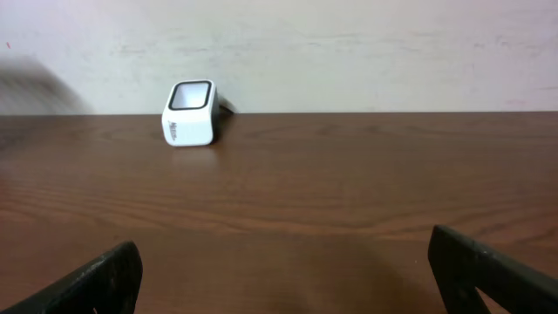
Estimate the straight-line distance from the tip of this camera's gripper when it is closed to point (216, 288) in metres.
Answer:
0.204

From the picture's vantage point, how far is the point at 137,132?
1.897 ft

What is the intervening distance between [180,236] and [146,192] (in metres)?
0.115

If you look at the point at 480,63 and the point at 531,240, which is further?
the point at 480,63

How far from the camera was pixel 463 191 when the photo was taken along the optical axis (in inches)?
14.05

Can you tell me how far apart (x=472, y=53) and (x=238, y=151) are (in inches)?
17.44

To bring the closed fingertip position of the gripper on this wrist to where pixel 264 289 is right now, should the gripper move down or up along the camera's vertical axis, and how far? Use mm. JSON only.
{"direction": "down", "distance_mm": 90}

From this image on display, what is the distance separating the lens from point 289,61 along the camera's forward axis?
1.777ft

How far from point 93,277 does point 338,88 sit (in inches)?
21.34

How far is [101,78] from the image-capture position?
2.030 feet

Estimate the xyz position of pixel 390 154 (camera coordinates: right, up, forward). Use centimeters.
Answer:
(17.8, 0.2, 44.2)

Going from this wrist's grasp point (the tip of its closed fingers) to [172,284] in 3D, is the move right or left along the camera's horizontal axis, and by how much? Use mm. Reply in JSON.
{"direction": "left", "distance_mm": 101}

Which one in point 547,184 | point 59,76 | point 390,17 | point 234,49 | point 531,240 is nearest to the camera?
point 531,240

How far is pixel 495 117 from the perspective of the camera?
532mm

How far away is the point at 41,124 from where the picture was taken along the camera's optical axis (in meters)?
0.644

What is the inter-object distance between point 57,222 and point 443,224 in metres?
0.470

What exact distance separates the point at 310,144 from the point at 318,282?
0.865ft

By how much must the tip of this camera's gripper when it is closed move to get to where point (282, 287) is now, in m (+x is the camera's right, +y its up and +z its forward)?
(0.005, -0.088, 0.168)

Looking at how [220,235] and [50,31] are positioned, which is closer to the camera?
[220,235]

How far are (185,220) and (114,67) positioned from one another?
0.434 m

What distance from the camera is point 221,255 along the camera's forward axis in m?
0.301

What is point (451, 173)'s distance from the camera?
1.281ft

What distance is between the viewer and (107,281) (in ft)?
0.248

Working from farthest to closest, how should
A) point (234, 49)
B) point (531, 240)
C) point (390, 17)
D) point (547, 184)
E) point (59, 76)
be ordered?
1. point (59, 76)
2. point (234, 49)
3. point (390, 17)
4. point (547, 184)
5. point (531, 240)

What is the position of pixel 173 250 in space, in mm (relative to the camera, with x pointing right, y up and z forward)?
(-113, -104, 310)

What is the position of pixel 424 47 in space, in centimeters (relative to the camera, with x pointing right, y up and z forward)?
(26.1, 19.2, 49.7)

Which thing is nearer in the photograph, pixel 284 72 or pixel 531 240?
pixel 531 240
